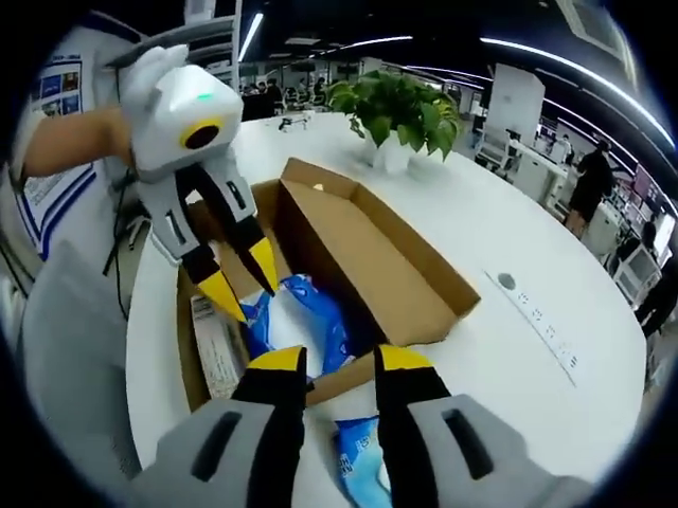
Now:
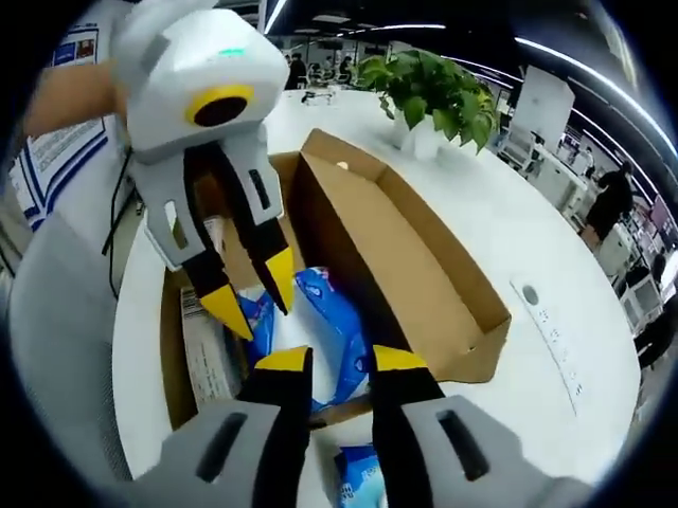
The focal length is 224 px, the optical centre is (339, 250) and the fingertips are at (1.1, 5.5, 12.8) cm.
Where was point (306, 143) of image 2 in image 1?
[285, 171]
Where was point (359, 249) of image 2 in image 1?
[335, 258]
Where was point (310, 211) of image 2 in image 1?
[293, 229]
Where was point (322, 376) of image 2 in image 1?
[312, 359]
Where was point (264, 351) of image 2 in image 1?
[261, 340]
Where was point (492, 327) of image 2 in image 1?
[463, 309]
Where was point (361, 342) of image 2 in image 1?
[341, 327]
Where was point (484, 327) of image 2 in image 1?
[456, 309]
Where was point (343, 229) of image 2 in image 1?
[320, 242]
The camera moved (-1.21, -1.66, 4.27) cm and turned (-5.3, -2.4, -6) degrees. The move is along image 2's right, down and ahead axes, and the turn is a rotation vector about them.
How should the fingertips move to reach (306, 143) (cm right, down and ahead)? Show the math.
Match in image 1: (285, 171)
Lens distortion: small
Corrected for the turn = (285, 171) rotated by (5.3, 2.4, 6) degrees = (303, 143)
Disparity in x = 303 − 306 = -3 px, too small to triangulate
Estimated depth ≈ 27.6 cm
Right of the camera ≈ -4.5 cm
Down from the camera ≈ -14.5 cm
Offset = (right, down, depth) − fingertips = (-4.5, -14.5, 27.6) − (1.1, 5.5, 12.8) = (-5.6, -20.0, 14.8) cm
Between the fingers? no
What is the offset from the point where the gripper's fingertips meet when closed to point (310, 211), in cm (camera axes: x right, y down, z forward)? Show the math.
Match in image 1: (293, 229)
Lens distortion: small
Corrected for the turn = (293, 229) rotated by (5.3, 2.4, 6) degrees = (306, 204)
Disparity in y = 204 − 211 = -7 px, too small to triangulate
Estimated depth ≈ 25.9 cm
Right of the camera = (x − centre x) × depth / focal length = (310 − 339) × 25.9 / 224 = -3.4 cm
Down from the camera = (y − centre y) × depth / focal length = (211 − 250) × 25.9 / 224 = -4.5 cm
Offset = (right, down, depth) − fingertips = (-3.4, -4.5, 25.9) − (1.1, 5.5, 12.8) = (-4.5, -10.0, 13.1) cm
Between the fingers? no
